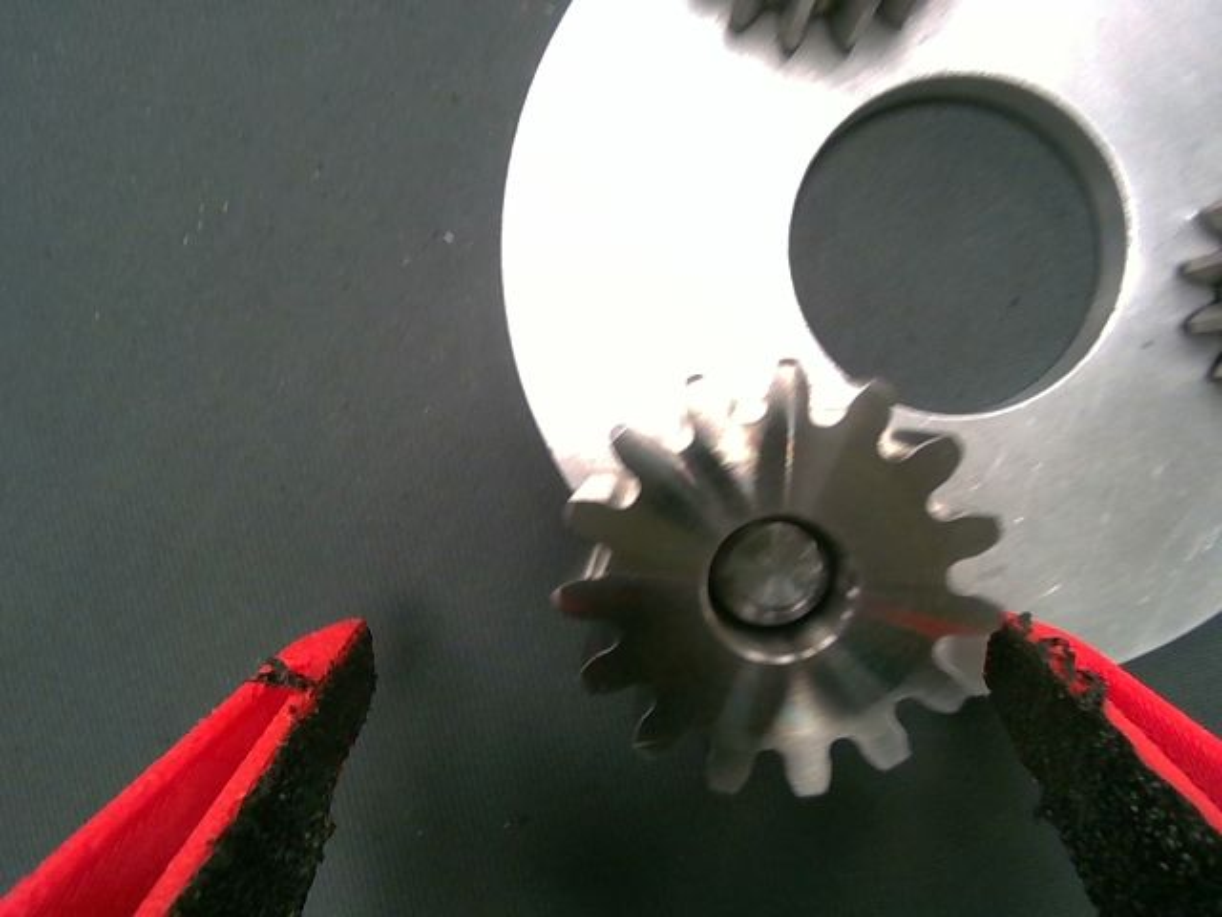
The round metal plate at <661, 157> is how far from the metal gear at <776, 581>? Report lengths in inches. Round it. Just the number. 3
